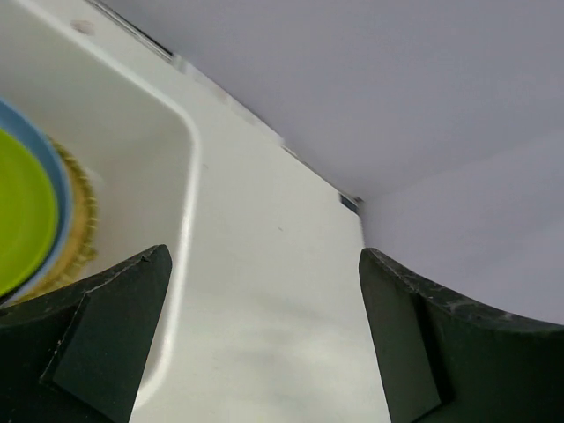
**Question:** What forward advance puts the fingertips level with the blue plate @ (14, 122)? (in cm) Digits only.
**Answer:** 17.1

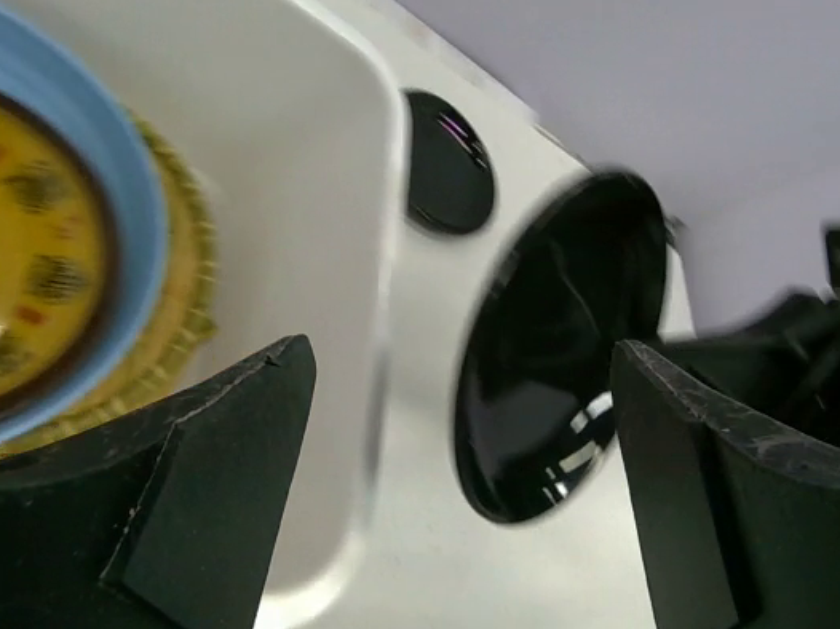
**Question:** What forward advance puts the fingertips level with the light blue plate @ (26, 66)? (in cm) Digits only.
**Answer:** 16.6

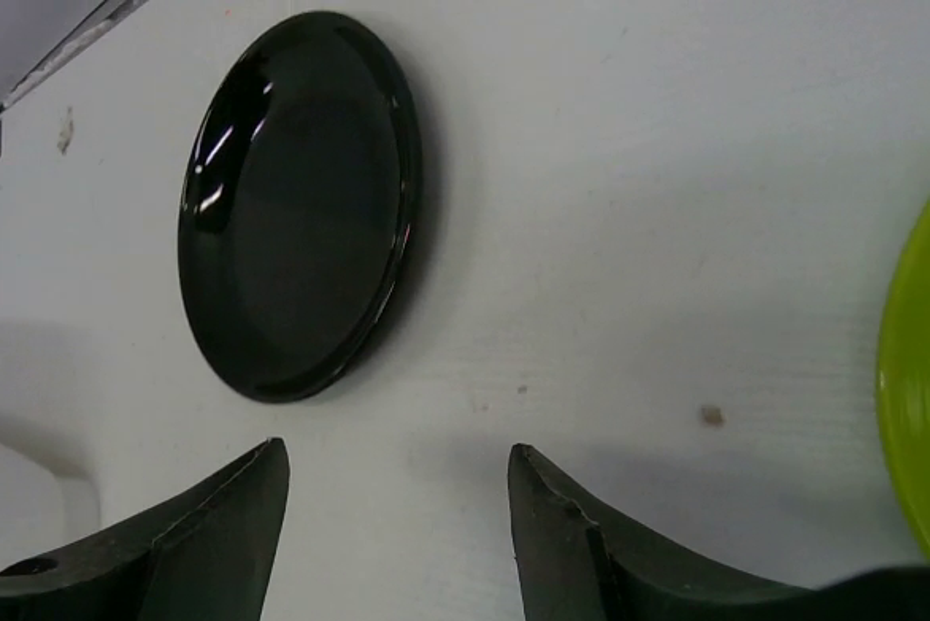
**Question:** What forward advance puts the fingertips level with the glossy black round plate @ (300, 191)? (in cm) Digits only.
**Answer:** 13.8

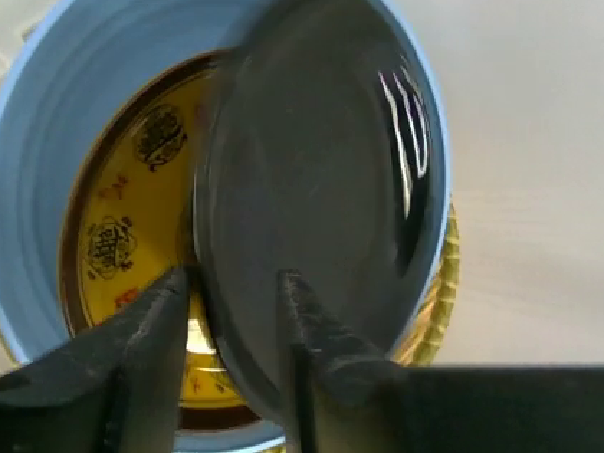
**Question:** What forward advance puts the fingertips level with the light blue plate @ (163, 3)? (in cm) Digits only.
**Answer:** 8.7

